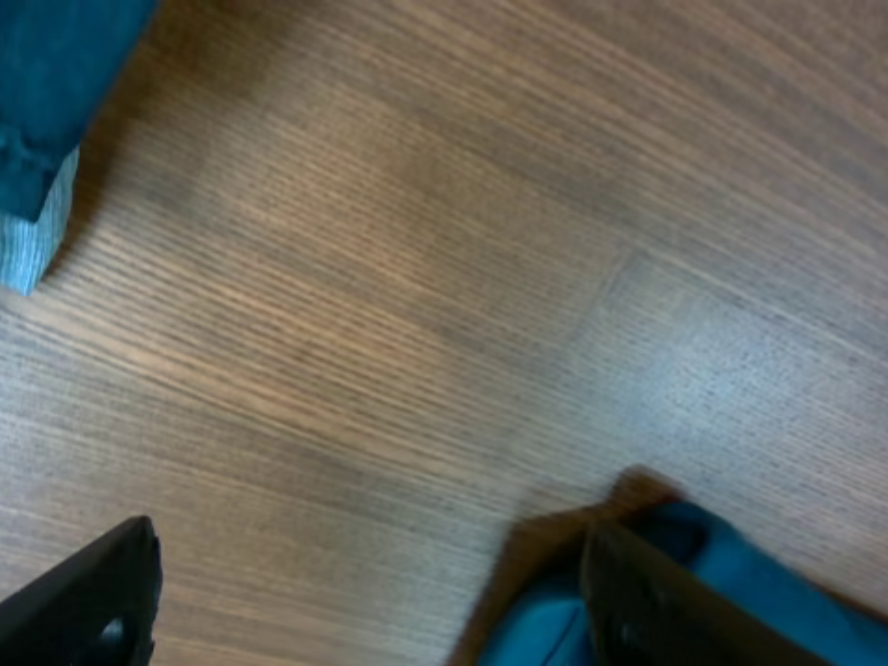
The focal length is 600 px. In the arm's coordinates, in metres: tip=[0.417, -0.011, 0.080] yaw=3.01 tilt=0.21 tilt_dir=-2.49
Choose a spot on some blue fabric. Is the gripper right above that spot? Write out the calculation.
Blue fabric: at (542, 631)
Going straight down, the gripper lands at: (327, 354)
Offset right in the picture ~ 0.077 m
Offset up in the picture ~ -0.109 m
Picture right, in the arm's axes = (cos(yaw), sin(yaw)) = (cos(3.01), sin(3.01)) = (-0.991, 0.131)
Picture up, in the arm's axes = (-sin(yaw), cos(yaw)) = (-0.131, -0.991)
Move = offset right * picture right + offset up * picture up = 0.077 * (-0.991, 0.131) + (-0.109) * (-0.131, -0.991) = (-0.062, 0.118) m
Target = tip + move = (0.417, -0.011) + (-0.062, 0.118) = (0.355, 0.107) m
Length of the move = sqrt((-0.062)**2 + 0.118**2) = 0.133 m
Lined up (within 0.02 m)? 0.133 >= 0.02, so no
